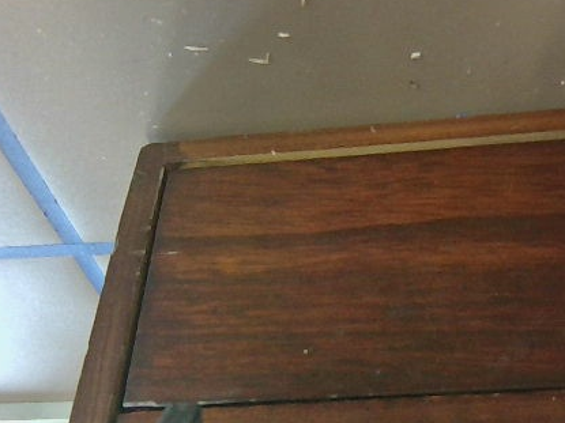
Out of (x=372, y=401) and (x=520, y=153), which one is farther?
(x=520, y=153)

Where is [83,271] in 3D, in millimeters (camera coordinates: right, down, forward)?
(-106, 32, 351)

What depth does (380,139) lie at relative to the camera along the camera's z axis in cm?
25.1

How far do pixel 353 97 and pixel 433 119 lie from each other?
0.034m

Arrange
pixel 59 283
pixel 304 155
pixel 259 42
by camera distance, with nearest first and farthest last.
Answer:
1. pixel 259 42
2. pixel 304 155
3. pixel 59 283

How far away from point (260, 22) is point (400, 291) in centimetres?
10.4

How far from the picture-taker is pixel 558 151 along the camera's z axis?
0.769ft

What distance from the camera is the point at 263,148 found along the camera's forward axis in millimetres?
258

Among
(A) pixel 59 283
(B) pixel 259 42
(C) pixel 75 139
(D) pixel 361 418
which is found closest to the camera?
(D) pixel 361 418

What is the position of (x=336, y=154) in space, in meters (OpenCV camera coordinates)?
(0.022, -0.023, 0.253)

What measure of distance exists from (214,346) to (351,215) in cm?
6.8

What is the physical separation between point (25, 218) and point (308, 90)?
0.518 feet

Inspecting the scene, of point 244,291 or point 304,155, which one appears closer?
point 244,291

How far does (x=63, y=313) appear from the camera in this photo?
0.386 meters

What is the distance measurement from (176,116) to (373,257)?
101 millimetres

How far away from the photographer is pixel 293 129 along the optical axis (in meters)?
0.263

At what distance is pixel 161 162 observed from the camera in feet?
0.859

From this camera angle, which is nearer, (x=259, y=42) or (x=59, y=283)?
(x=259, y=42)

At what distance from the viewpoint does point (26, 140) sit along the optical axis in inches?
10.92

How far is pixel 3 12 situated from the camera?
23.0cm

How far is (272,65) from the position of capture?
23.9cm

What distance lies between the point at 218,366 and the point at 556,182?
136 mm

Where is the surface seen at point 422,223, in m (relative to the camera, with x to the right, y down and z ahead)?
(0.050, 0.004, 0.224)
